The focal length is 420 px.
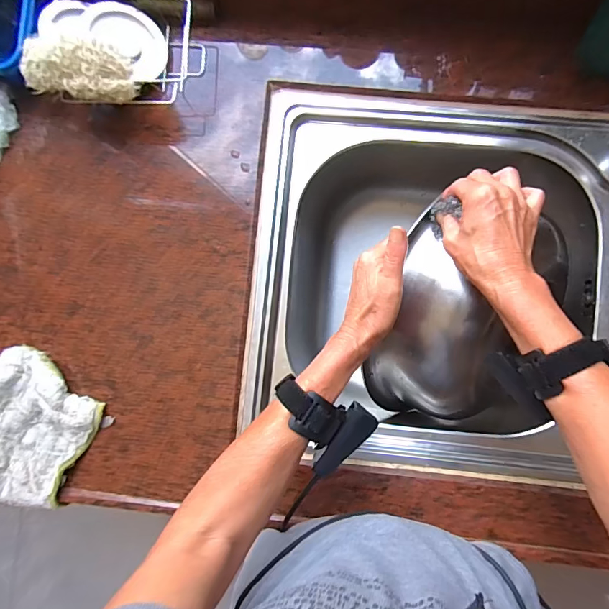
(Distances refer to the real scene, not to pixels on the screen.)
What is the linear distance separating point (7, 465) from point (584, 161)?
0.748m

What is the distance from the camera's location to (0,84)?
1.739ft

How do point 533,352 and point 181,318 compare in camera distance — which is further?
point 181,318

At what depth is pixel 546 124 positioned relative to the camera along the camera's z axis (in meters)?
0.456

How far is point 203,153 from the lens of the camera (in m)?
0.515

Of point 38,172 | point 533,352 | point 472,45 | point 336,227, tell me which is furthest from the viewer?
point 336,227

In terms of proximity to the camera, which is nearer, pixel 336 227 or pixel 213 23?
pixel 213 23

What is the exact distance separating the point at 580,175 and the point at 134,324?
0.548 m

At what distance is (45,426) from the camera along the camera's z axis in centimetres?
52.2

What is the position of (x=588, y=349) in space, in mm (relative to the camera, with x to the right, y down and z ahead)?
(203, 32, 277)

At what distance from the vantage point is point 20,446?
0.532m

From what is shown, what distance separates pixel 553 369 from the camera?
28.3 centimetres

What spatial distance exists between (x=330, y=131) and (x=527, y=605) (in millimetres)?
541

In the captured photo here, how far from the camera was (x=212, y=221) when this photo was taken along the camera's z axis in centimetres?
50.6

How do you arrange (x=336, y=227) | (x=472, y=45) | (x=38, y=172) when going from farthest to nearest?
(x=336, y=227) → (x=38, y=172) → (x=472, y=45)

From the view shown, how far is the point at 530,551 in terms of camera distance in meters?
0.427

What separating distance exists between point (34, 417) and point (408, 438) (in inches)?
16.62

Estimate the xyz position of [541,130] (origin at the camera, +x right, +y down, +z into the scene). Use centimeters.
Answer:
(27.7, -20.3, 46.1)

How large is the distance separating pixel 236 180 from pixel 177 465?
330 millimetres

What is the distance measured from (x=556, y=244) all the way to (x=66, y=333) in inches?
22.57

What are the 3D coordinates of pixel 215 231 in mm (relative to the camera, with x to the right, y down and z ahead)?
(-97, -83, 507)

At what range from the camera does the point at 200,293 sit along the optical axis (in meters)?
0.508

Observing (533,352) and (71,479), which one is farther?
(71,479)
